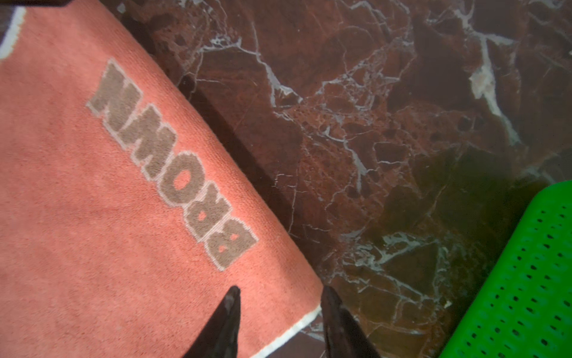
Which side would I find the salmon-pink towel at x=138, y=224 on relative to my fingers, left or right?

Left

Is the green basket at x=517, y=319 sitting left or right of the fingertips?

Right

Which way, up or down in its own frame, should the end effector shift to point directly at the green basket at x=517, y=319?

Down

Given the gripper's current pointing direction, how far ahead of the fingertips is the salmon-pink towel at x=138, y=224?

5 cm

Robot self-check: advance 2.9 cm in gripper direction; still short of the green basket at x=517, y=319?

No

